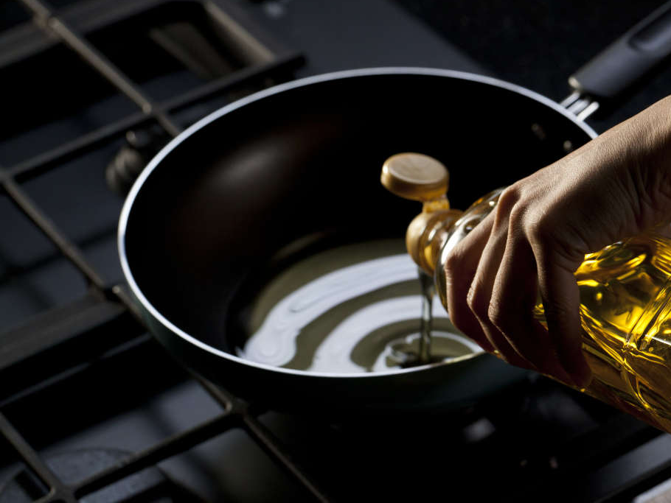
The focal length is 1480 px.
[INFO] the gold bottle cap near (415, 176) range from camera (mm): 774
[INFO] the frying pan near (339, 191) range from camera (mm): 933
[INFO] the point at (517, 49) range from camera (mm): 1144
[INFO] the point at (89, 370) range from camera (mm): 830
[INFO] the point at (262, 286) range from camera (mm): 897
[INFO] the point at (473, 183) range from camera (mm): 920
